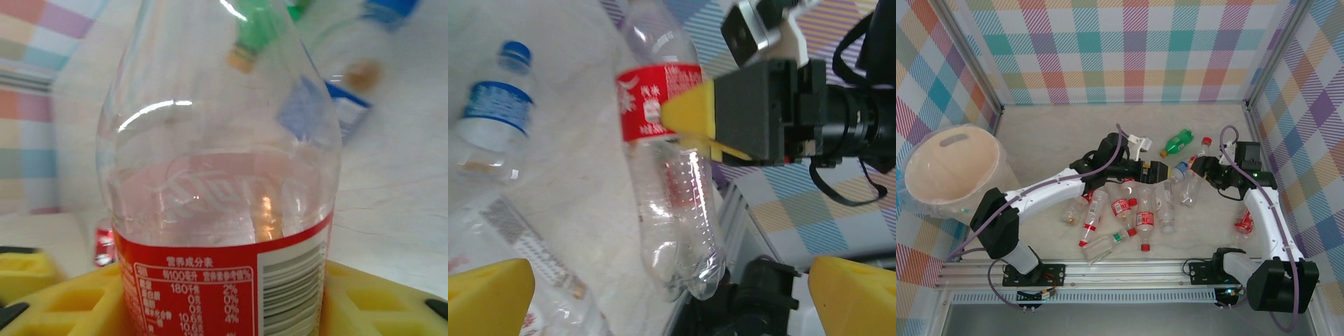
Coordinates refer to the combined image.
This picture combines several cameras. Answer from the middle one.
Query: The held bottle located at <672, 175> — depth in mm? Digits only.
Result: 187
Query: Distance from camera to the surface at <596, 176>: does it exceed 600mm?
Result: no
Query: Depth of the surface at <698, 185> from the viewer in mm? Digits only.
Result: 191
Query: Camera-to-surface at <873, 256> range in mm? Digits only.
Result: 607
Query: From where this photo was taken, how far away is the surface at <748, 115> in mm? Digits only.
Result: 160
